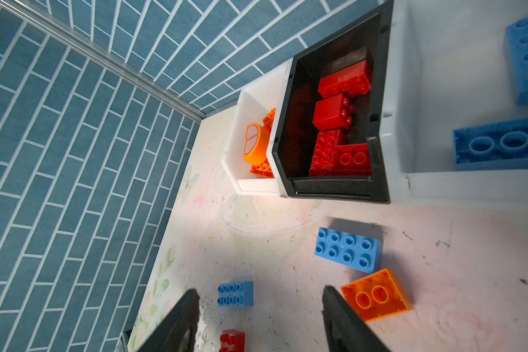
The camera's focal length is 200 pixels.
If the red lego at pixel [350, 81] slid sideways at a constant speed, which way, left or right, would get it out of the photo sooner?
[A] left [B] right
[B]
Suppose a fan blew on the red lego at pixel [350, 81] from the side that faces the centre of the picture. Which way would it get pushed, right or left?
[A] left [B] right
[B]
